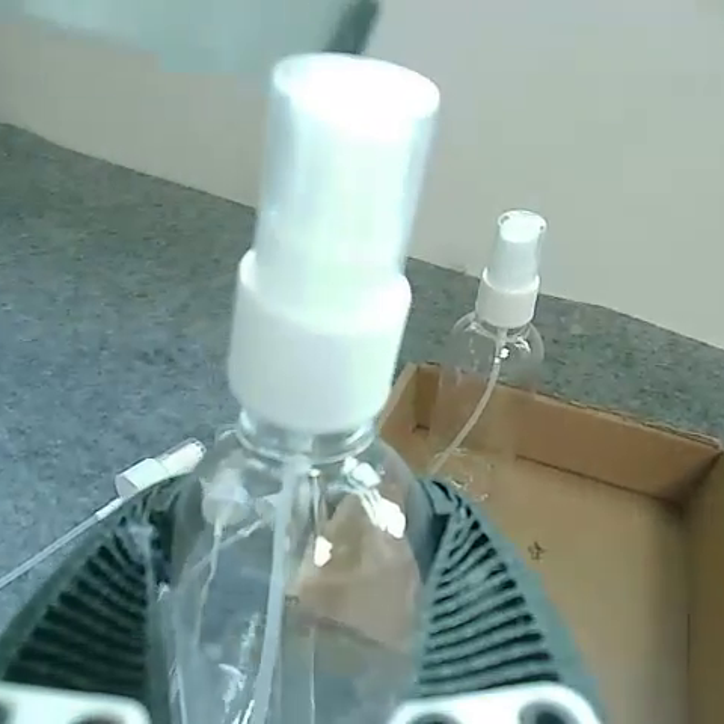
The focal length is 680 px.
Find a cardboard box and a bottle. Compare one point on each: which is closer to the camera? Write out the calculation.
Cardboard box: at (622, 509), depth ≈ 32.6 cm
Bottle: at (495, 346), depth ≈ 27.4 cm
Compare the depths: 27.4 < 32.6
Closer to the camera: bottle
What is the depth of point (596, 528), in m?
0.316
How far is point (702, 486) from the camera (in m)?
0.315
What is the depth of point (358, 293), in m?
0.082
